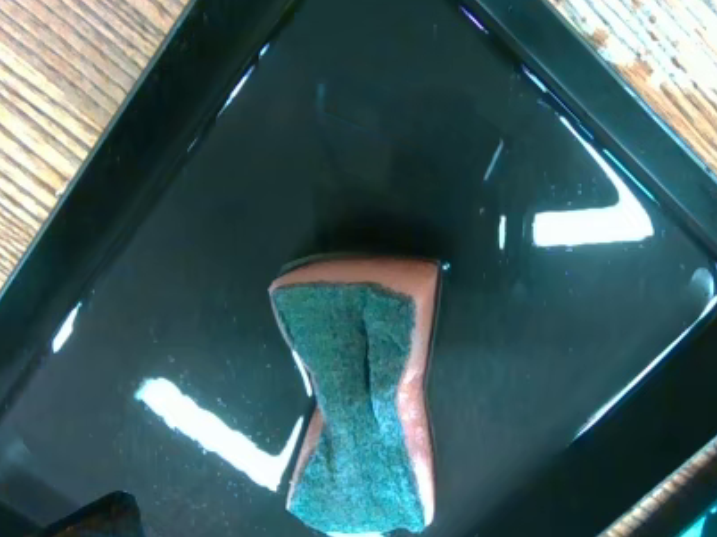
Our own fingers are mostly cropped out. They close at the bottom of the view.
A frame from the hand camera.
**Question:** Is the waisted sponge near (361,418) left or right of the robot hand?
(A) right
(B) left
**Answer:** (B)

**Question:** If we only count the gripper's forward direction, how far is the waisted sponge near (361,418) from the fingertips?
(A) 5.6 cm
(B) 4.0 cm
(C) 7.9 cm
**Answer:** (C)

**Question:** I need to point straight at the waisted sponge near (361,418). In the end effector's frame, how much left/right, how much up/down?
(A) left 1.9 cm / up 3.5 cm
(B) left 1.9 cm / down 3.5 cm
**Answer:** (B)

